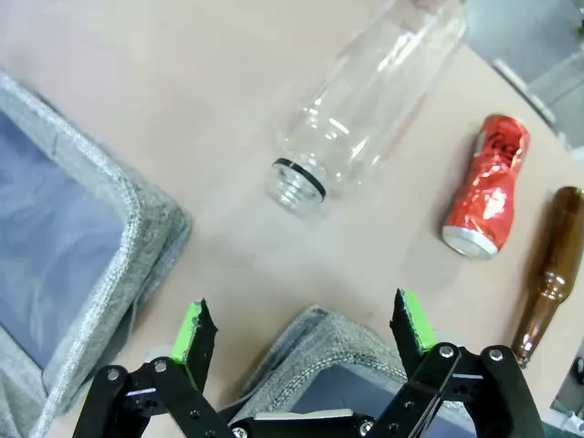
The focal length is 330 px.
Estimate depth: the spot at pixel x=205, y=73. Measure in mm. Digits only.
249
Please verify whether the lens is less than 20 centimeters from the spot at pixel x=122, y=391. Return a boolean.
True
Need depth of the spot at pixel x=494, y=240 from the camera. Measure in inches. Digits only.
8.5
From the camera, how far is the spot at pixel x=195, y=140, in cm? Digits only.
24.6
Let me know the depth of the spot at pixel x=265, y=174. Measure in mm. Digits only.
243
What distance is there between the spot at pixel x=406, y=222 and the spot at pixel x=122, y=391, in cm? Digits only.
21.9
